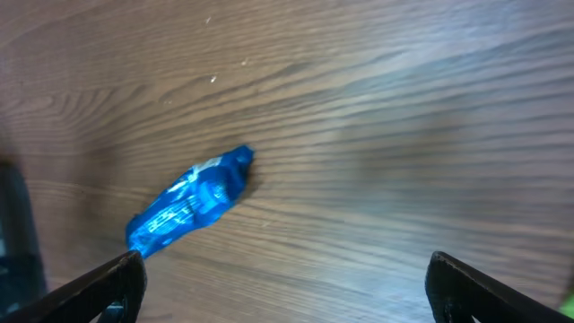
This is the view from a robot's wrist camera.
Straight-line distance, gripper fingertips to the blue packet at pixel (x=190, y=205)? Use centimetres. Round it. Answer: 18
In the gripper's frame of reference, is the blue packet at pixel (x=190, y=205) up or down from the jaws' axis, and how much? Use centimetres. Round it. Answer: 7 down
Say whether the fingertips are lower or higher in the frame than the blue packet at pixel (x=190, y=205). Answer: lower
